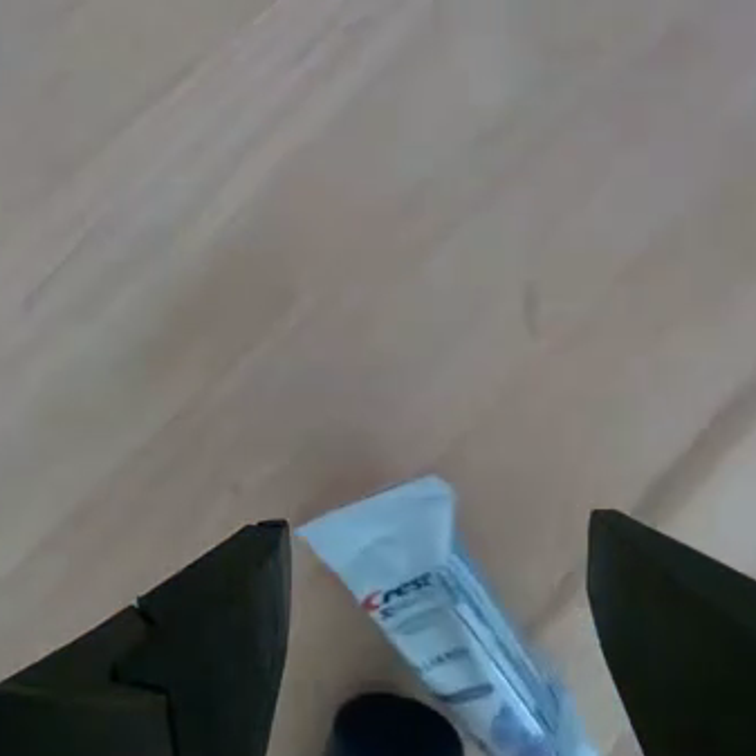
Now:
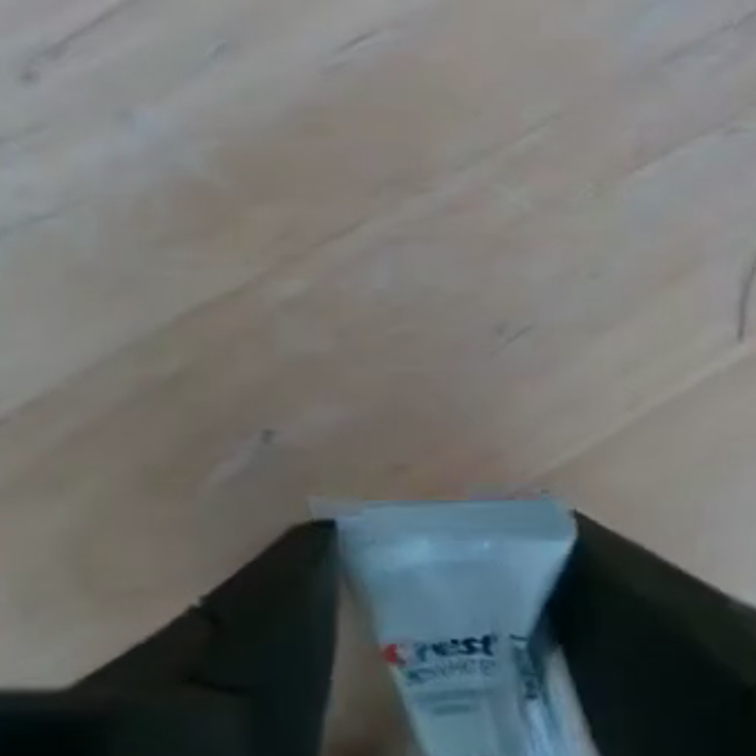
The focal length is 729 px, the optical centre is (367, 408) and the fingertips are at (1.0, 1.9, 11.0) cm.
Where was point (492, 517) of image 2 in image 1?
[400, 501]
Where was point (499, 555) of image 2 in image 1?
[413, 521]
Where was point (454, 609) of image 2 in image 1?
[398, 563]
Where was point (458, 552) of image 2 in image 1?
[387, 528]
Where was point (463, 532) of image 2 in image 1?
[385, 515]
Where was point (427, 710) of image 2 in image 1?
[401, 634]
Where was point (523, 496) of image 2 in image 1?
[416, 477]
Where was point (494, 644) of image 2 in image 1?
[430, 578]
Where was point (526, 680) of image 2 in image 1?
[454, 593]
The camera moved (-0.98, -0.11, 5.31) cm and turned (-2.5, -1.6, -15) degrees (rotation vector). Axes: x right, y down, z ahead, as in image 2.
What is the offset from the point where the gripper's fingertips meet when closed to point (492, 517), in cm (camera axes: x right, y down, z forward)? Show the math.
In image 1: (400, 501)
Lens distortion: small
With the camera's turn undone = (400, 501) rotated by (2.5, 1.6, 15) degrees = (399, 477)
Shift in x = 399 − 492 = -93 px
Pixels from centre = 399 − 367 = 32 px
Depth = (focal length × move right − pixels from centre × move ahead) / shift = (729 × (-0.98) − 32 × 5.31) / (-93) = (-714.42 − 169.92) / (-93) = -884.34 / (-93) = 9.5 cm
Right of the camera = (x − centre x) × depth / focal length = (492 − 367) × 9.5 / 729 = 1.6 cm
Down from the camera = (y − centre y) × depth / focal length = (517 − 408) × 9.5 / 729 = 1.4 cm
From the fingertips = (right, down, depth) − fingertips = (1.6, 1.4, 9.5) − (1.0, 1.9, 11.0) = (0.6, -0.5, -1.5) cm
Between the fingers? yes
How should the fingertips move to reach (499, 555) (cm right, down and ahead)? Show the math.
In image 1: (413, 521)
Lens distortion: small
With the camera's turn undone = (413, 521) rotated by (2.5, 1.6, 15) degrees = (406, 500)
Shift in x = 406 − 499 = -93 px
Pixels from centre = 406 − 367 = 39 px
Depth = (focal length × move right − pixels from centre × move ahead) / shift = (729 × (-0.98) − 39 × 5.31) / (-93) = (-714.42 − 207.09) / (-93) = -921.51 / (-93) = 9.9 cm
Right of the camera = (x − centre x) × depth / focal length = (499 − 367) × 9.9 / 729 = 1.8 cm
Down from the camera = (y − centre y) × depth / focal length = (555 − 408) × 9.9 / 729 = 2.0 cm
From the fingertips = (right, down, depth) − fingertips = (1.8, 2.0, 9.9) − (1.0, 1.9, 11.0) = (0.8, 0.1, -1.1) cm
Between the fingers? yes
